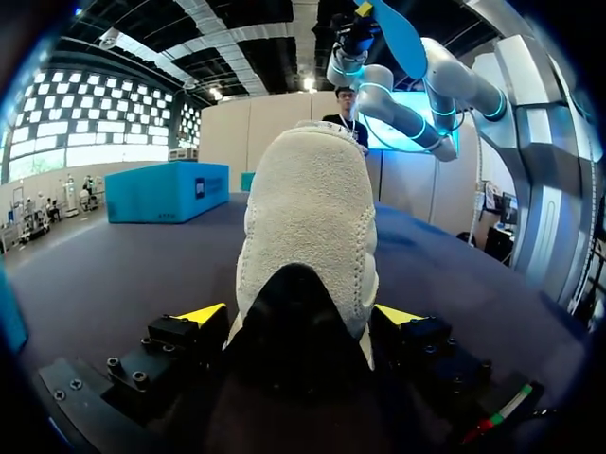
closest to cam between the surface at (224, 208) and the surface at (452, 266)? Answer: The surface at (452, 266).
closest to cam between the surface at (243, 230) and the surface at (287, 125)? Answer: The surface at (243, 230).
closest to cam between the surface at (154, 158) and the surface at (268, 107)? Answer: The surface at (268, 107).
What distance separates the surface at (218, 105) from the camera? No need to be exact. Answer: Approx. 2.2 m.
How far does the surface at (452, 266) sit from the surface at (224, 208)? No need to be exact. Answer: Approx. 0.6 m.
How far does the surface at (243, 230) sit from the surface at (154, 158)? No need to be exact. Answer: Approx. 6.7 m.
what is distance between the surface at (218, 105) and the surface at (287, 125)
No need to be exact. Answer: Approx. 1.1 m.
